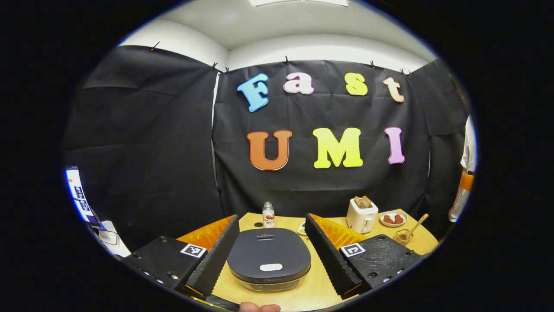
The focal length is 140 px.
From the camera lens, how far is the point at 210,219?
87.4cm

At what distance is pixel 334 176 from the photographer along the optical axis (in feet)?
2.761

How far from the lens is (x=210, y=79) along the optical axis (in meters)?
0.898

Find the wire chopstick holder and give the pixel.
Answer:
(403, 237)

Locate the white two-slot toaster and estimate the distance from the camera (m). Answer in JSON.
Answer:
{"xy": [361, 215], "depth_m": 0.483}

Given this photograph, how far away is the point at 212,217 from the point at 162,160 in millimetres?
610

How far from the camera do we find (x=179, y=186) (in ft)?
2.344

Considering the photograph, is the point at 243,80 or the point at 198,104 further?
the point at 243,80

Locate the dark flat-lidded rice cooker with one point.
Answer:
[268, 259]

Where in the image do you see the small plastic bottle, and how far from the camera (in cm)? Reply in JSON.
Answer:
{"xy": [268, 215], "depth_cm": 63.3}

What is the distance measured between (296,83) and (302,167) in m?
0.702

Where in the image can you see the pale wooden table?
[320,290]

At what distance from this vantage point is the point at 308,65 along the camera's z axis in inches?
33.41

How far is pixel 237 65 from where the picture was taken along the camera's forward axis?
101.5 cm

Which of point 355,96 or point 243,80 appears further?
point 243,80

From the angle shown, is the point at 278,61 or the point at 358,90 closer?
the point at 358,90

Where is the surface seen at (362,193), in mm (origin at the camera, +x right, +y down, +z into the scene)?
(586, 284, 780)

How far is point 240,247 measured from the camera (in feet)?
1.068

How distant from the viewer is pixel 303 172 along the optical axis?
885 mm

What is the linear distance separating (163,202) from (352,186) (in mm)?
1232

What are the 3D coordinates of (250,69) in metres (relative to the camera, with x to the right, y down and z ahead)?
(-0.223, -0.851, 0.956)

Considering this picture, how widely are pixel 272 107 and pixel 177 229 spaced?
1193mm
